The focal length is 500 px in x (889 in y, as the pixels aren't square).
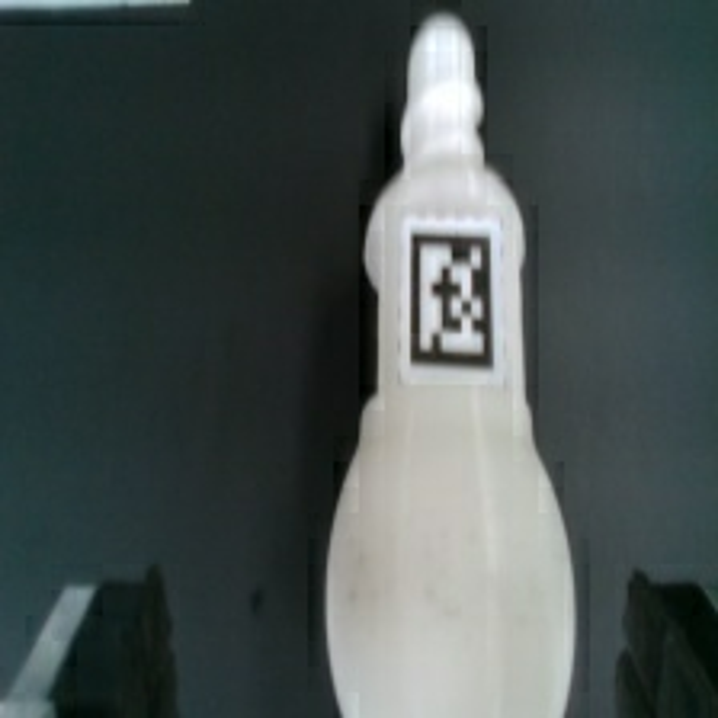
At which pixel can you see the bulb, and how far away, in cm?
(450, 386), 11.4 cm

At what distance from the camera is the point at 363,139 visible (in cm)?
17.1

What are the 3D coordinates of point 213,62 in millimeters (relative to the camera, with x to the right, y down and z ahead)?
(-51, -55, 171)

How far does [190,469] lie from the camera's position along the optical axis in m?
0.15

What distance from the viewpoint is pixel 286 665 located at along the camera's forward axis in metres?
0.15

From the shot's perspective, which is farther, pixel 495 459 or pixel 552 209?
pixel 552 209

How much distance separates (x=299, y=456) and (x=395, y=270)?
0.05 meters

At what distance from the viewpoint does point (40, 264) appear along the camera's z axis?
160 millimetres

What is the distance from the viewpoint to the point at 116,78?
0.551 ft

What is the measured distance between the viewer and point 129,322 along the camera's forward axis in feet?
0.52

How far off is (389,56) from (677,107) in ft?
0.34

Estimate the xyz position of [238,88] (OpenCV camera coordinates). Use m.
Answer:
(-0.042, -0.050, 0.170)

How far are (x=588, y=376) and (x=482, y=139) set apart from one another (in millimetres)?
57

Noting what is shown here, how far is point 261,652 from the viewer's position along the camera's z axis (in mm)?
150

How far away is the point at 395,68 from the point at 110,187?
0.316ft

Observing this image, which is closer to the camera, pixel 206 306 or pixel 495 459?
pixel 495 459

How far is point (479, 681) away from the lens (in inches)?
3.78

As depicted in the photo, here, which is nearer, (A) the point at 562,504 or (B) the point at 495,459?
(B) the point at 495,459
